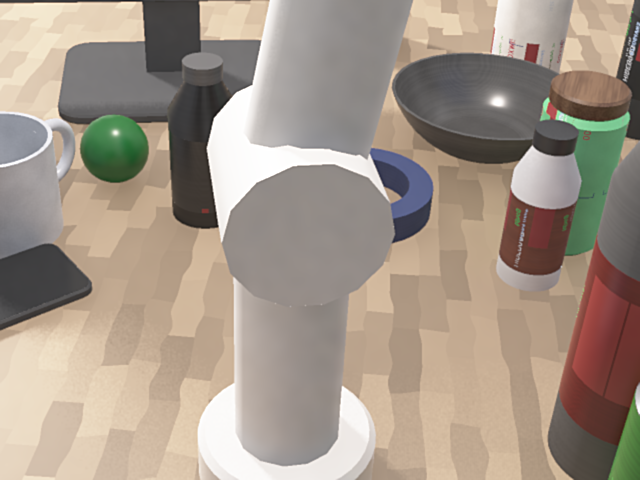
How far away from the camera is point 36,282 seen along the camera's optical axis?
0.70 m

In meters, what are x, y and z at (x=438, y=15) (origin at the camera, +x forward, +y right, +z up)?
(1.167, 0.141, 0.268)

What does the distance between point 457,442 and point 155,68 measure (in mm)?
544

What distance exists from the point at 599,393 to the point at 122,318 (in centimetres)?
32.6

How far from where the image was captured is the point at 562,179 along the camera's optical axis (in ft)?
2.22

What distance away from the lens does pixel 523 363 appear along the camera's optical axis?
66.1cm

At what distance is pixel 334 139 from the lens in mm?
418

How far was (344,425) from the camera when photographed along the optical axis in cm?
55.8

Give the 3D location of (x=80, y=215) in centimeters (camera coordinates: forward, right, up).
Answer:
(78.4, -19.2, 2.0)

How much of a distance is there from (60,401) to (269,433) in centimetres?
16.5

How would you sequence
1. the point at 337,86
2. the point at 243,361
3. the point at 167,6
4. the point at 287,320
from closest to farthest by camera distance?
1. the point at 337,86
2. the point at 287,320
3. the point at 243,361
4. the point at 167,6

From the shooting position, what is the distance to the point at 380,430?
604mm

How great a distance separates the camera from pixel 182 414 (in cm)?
60.8

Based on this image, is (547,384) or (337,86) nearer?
(337,86)

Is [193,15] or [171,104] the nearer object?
[171,104]

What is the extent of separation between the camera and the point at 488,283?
73.3 cm

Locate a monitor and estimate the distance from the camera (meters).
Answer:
(148,74), 0.978 meters

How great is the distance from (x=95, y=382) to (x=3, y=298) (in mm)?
106
